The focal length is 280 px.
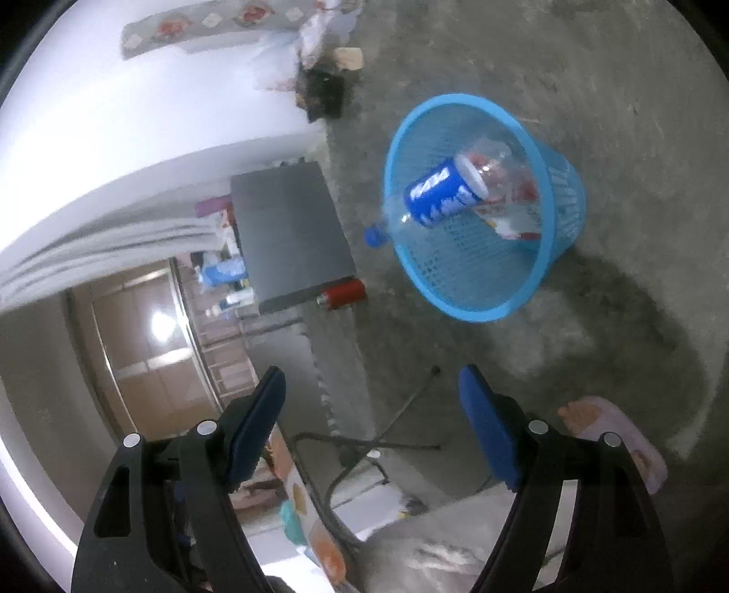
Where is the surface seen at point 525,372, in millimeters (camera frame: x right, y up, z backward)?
(316, -148, -512)

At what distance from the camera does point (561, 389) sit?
1.423ft

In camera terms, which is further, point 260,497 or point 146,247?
point 260,497

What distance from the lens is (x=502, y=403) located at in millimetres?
85

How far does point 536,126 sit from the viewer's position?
0.319 metres

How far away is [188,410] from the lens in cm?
220.6

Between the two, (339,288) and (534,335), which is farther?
(339,288)

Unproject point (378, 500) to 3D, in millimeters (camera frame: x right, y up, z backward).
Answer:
(41, -1309, -1521)

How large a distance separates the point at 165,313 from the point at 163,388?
2.469 feet

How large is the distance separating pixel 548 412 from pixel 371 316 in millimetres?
738

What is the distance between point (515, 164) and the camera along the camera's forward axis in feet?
0.894

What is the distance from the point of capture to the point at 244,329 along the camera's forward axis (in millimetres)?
2357

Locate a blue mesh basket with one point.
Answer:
(460, 301)

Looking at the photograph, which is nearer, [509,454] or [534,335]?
[509,454]

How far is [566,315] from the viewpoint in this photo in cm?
39.9

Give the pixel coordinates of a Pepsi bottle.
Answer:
(442, 192)

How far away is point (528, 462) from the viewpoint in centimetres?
6.1

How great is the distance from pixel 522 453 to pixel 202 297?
259.3cm

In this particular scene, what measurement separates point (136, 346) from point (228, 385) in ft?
3.396
